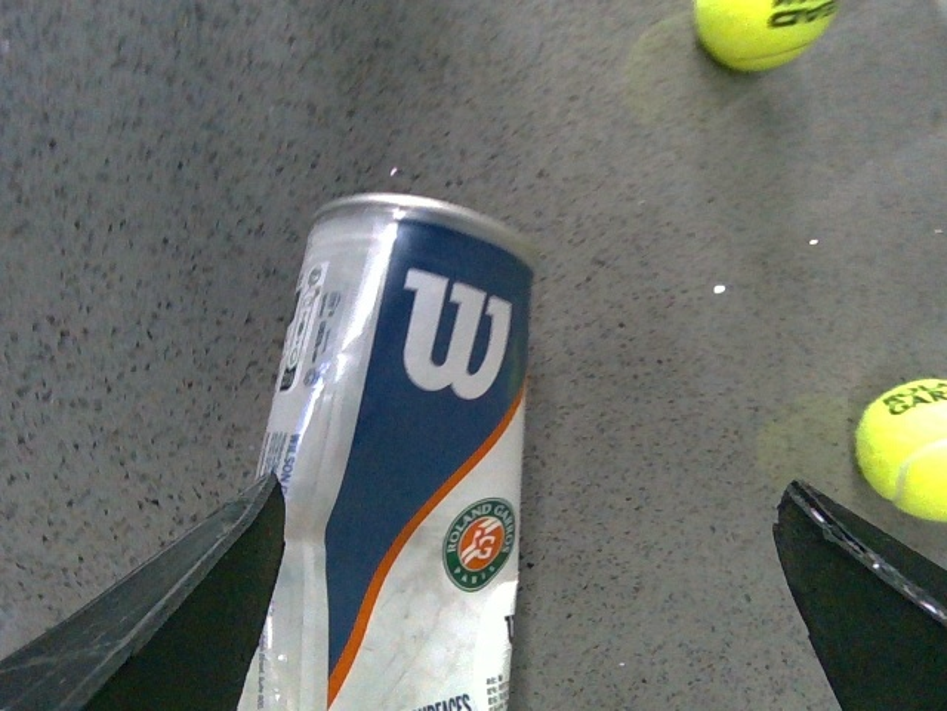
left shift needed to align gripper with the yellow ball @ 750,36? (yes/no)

no

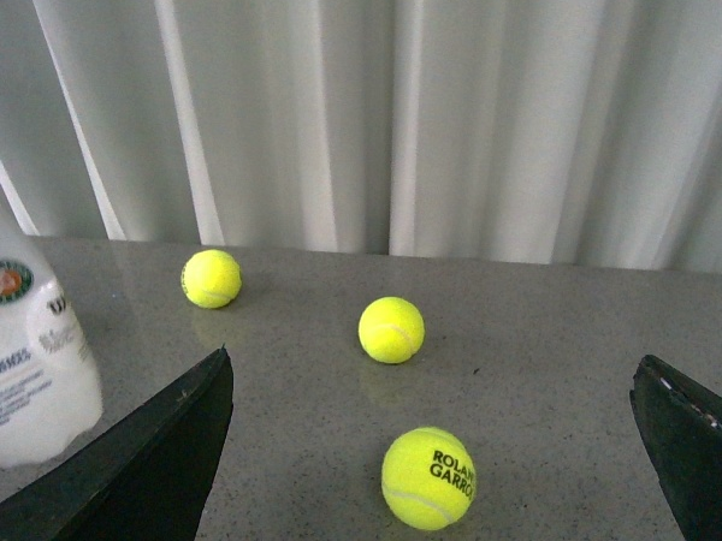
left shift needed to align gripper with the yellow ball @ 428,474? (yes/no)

no

